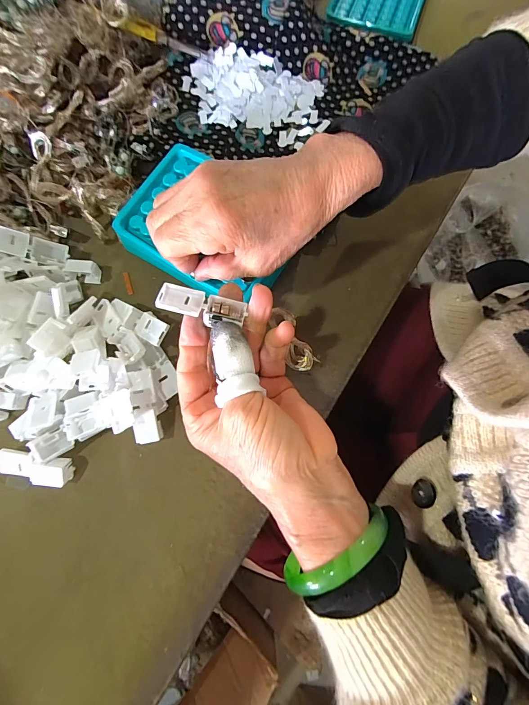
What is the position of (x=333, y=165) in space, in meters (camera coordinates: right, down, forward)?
(0.041, -0.113, 0.206)

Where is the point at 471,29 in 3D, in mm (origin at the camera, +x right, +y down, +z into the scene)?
(242, -377, 400)

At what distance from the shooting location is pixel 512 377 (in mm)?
214

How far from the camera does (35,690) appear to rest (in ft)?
0.73

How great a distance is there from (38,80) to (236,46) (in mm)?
191

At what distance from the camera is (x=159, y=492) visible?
256mm

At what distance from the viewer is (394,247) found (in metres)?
0.31

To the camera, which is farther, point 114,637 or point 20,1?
point 20,1

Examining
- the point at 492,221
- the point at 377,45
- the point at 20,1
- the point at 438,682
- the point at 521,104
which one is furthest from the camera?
the point at 492,221

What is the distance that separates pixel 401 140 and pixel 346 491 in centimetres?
21.2

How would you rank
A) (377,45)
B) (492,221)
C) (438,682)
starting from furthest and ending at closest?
(492,221) → (377,45) → (438,682)

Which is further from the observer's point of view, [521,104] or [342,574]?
[521,104]

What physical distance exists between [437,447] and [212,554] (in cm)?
18.7

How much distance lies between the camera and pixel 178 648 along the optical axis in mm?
229

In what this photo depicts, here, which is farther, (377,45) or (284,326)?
(377,45)

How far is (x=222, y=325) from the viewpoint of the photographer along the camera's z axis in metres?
0.21

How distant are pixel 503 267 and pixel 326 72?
0.27 meters

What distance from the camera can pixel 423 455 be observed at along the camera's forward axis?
0.893 ft

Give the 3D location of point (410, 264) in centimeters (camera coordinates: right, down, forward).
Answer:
(12.9, -7.9, 30.4)

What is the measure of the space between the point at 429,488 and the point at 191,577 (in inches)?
7.16

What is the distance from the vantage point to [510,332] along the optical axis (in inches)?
8.96

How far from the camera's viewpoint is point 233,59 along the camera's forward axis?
35.0 centimetres

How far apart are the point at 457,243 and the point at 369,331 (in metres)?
0.82
